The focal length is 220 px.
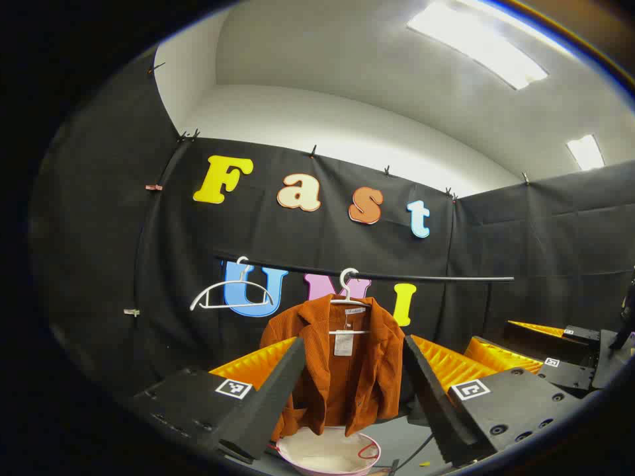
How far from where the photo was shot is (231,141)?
1.23m

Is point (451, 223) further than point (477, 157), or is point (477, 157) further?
point (477, 157)

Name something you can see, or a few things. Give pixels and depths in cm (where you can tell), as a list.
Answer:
- grey floor [399,439]
- rust-orange jacket [342,370]: 49.4 cm
- empty white hanger [230,294]
- white ceiling [356,73]
- black rail [395,274]
- hamper [328,453]

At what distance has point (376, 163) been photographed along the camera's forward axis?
1.35 m

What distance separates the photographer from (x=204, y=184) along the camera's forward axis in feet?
3.57

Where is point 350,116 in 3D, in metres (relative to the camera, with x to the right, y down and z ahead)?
(0.279, -1.458, 1.863)

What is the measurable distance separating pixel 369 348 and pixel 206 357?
0.91 meters

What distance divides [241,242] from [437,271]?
115.8cm

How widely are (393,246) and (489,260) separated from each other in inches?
22.34

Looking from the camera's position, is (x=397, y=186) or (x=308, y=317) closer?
(x=308, y=317)

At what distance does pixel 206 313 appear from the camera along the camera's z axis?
90.3cm

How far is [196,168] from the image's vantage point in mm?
1112

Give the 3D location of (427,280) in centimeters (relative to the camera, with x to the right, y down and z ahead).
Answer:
(24.8, 11.2, 42.6)

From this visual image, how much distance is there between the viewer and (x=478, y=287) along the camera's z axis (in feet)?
2.89

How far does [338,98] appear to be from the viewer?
194.7 centimetres

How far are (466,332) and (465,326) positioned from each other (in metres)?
0.04

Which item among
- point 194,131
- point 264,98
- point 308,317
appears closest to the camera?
point 308,317

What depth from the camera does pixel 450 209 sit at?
130.6 centimetres
